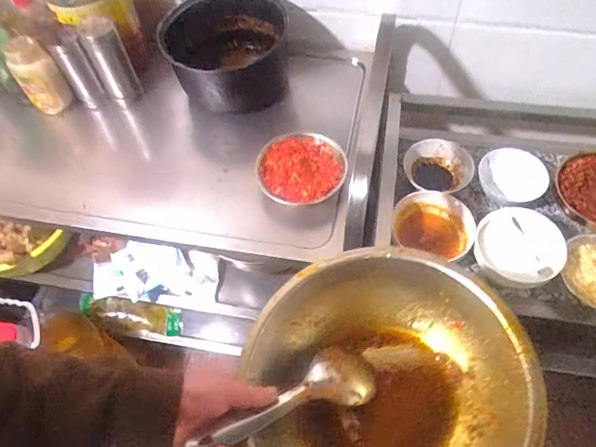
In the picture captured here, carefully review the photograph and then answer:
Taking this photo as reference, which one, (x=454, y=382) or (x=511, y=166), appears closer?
(x=454, y=382)

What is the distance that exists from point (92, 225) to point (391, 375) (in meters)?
0.523

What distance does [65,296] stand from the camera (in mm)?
1294

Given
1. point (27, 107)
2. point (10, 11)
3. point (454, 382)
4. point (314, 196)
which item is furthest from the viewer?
point (27, 107)

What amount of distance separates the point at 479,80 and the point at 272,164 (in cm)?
53.3

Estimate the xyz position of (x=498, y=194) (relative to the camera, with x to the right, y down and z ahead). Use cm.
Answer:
(38.6, -5.6, 88.3)

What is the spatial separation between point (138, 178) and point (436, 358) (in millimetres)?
726

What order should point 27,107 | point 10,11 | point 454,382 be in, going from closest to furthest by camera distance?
point 454,382 → point 10,11 → point 27,107

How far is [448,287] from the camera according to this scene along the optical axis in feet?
1.756

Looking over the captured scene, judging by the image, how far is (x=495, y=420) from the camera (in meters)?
0.477

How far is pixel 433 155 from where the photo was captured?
919 mm

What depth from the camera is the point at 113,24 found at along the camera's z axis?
803mm

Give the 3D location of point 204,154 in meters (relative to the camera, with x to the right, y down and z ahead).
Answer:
(-0.187, -0.137, 0.945)

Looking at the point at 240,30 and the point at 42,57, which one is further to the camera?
the point at 240,30

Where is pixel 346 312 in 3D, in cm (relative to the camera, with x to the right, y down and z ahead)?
(6.0, 11.0, 57.3)

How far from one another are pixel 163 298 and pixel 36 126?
1.415 ft

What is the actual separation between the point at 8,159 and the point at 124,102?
344 millimetres

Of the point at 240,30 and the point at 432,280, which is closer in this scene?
the point at 432,280

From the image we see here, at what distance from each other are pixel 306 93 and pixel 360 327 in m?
0.649

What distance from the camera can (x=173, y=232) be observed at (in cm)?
76.2

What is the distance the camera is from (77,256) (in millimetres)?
1014

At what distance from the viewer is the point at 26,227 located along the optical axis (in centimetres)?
101.2

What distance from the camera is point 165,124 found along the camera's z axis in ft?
3.012
